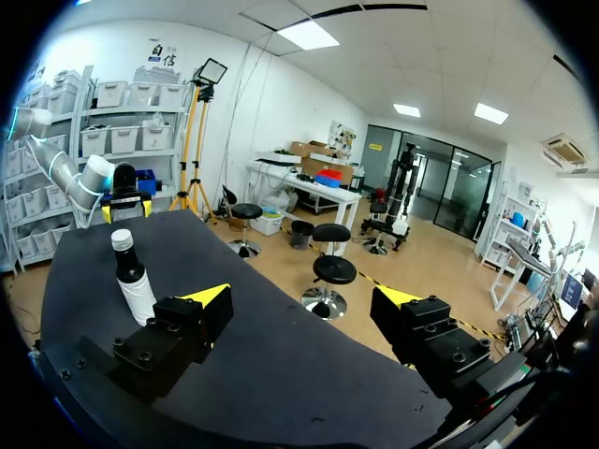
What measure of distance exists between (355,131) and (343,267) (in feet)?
14.626

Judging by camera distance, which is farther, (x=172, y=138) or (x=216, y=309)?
(x=172, y=138)

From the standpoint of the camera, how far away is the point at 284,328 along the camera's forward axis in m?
0.357

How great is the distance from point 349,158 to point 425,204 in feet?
8.162

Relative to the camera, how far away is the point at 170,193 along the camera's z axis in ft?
5.456

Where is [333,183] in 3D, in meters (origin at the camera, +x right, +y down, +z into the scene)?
(0.323, -0.403, 2.105)

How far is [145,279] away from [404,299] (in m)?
0.390

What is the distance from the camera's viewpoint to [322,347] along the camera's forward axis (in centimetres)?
32.3

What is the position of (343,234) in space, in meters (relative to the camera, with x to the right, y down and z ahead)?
(0.307, 0.104, 1.494)

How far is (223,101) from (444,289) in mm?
3654

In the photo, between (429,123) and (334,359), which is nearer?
(334,359)

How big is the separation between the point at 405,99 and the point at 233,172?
3439 mm

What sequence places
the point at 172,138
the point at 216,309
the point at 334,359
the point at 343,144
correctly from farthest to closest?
the point at 343,144
the point at 172,138
the point at 334,359
the point at 216,309

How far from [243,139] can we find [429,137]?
4783 mm

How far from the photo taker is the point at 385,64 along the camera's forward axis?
1893 mm

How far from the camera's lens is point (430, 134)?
4.219 metres

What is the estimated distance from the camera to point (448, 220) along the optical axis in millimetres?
4333

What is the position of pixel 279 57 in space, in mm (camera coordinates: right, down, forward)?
(-385, -2556, 2283)

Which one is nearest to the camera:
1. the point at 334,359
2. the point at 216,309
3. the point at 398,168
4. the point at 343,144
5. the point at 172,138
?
the point at 216,309

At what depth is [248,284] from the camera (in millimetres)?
465

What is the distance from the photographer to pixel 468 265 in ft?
8.404

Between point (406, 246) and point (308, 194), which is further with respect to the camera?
point (308, 194)

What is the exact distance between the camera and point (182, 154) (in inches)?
63.48
